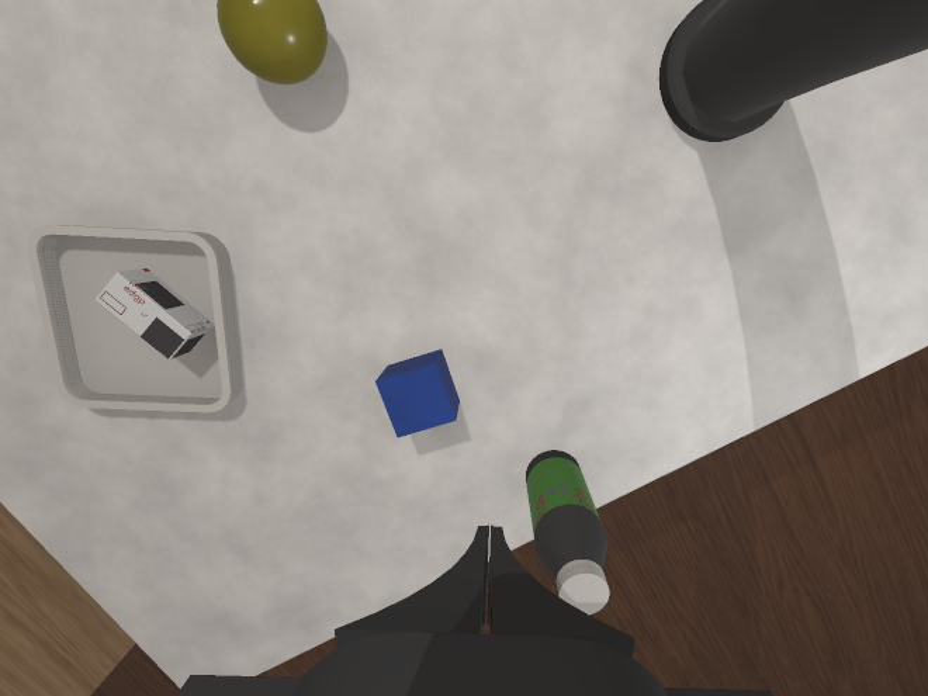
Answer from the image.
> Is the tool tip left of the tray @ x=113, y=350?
nope
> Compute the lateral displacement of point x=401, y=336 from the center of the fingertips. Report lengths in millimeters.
Estimate: 77 millimeters to the left.
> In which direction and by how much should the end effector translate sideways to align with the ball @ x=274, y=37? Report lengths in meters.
0.128 meters to the left or so.
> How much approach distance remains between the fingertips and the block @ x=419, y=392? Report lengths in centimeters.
Looks like 22.3 centimeters.
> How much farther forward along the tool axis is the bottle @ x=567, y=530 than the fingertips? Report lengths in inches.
6.1 inches.
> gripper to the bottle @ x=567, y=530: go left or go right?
That's right.
